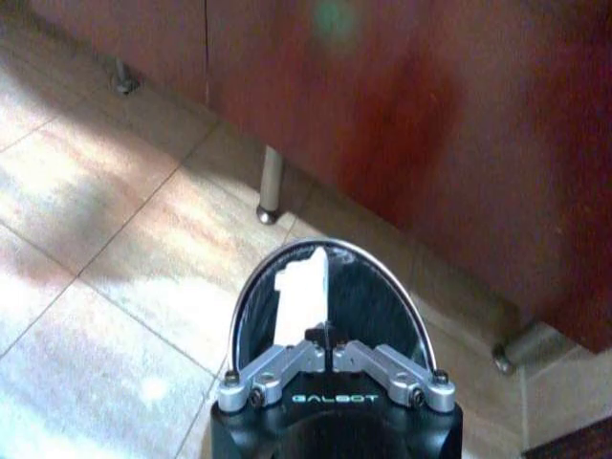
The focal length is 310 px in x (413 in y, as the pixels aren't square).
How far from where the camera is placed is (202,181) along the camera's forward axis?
0.770 meters

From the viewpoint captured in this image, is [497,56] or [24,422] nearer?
[497,56]

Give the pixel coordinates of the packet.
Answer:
(300, 291)

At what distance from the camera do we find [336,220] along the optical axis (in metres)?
0.807

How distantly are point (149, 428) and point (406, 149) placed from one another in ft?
1.728

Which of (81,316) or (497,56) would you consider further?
(81,316)

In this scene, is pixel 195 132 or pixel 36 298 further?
pixel 195 132

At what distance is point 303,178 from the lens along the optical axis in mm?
849

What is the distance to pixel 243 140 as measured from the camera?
87.5 cm

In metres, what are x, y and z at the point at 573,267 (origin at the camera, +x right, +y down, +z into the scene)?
(0.403, 0.036, 0.468)

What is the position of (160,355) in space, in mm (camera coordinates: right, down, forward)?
(-264, 161, 557)

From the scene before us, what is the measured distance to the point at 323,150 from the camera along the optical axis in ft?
1.777

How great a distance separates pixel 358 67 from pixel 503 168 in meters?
0.233

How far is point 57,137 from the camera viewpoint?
2.419 feet

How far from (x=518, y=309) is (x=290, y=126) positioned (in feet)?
2.245

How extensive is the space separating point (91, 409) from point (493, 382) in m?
0.780

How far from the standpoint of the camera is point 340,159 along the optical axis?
537 millimetres

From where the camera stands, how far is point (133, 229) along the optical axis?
664 mm
